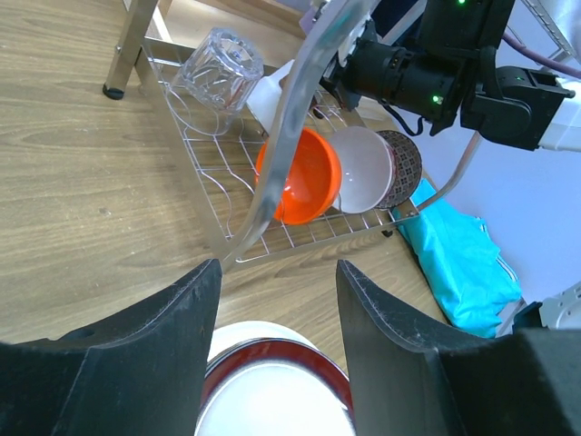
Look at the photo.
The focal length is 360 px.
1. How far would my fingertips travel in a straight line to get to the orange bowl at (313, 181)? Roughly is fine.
275mm
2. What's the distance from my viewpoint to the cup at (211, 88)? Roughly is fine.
367mm
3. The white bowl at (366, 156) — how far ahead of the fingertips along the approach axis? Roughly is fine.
276mm
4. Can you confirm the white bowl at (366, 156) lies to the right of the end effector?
yes
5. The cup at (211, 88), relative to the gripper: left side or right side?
left
